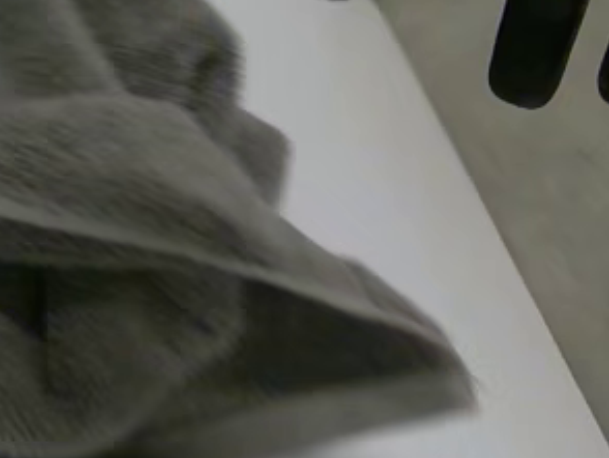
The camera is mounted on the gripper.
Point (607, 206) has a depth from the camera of 69.2 centimeters.
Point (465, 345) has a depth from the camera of 55.6 centimeters.
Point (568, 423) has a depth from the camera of 60.2 centimeters.
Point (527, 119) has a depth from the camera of 77.2 centimeters.
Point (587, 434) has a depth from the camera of 61.4 centimeters.
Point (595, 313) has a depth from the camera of 67.4 centimeters.
